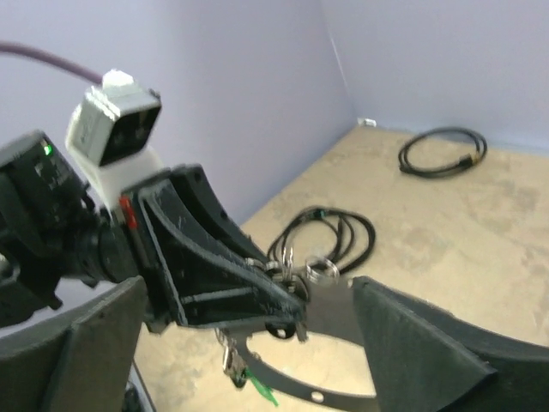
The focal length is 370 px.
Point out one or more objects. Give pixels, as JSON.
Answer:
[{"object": "black coiled cord", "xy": [329, 236]}, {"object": "green tag", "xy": [256, 381]}, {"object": "flat grey keyring", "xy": [329, 309]}]

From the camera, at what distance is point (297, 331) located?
0.804ft

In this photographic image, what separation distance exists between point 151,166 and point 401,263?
1.435 ft

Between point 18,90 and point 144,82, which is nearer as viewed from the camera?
point 18,90

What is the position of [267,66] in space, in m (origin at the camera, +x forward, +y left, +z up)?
(0.781, 0.017, 0.291)

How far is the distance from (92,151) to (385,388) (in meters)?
0.187

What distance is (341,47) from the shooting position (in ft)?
2.787

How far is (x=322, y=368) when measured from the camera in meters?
0.494

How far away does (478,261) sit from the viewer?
0.522 m

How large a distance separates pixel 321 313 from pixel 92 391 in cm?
16.1

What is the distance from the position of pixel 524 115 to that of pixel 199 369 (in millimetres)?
673

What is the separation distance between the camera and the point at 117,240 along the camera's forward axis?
22.5cm

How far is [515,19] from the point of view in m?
0.556

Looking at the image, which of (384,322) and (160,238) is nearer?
(384,322)

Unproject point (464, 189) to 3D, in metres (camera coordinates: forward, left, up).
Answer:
(0.631, -0.313, 0.027)

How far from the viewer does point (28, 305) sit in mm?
271

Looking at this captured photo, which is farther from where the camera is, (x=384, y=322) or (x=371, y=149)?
(x=371, y=149)

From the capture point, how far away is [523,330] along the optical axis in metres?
0.434
